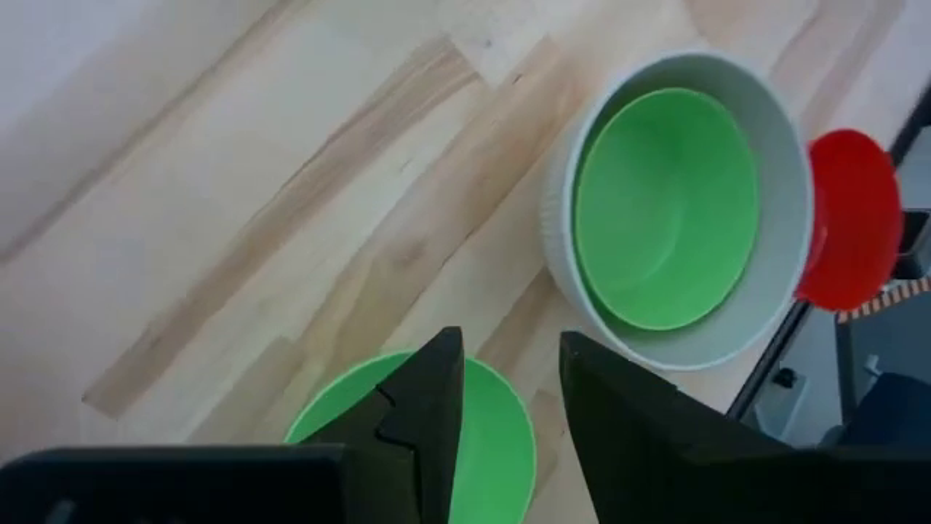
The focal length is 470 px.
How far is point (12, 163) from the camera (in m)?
0.174
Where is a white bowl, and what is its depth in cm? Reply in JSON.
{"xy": [693, 348], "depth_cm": 23.3}
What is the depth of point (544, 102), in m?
0.262
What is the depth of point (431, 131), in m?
0.238
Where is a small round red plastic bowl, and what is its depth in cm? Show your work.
Position in the image: (858, 204)
Edge pixels: (845, 309), (861, 134)
Span in pixels = √((861 − 845)² + (309 − 134)²) = 176 px
Physical span ≈ 11.6 cm
Distance = focal length × physical span ÷ span in pixels = 470 × 11.6 ÷ 176 = 31.0 cm
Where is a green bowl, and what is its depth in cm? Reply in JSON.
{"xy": [666, 194], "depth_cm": 28.2}
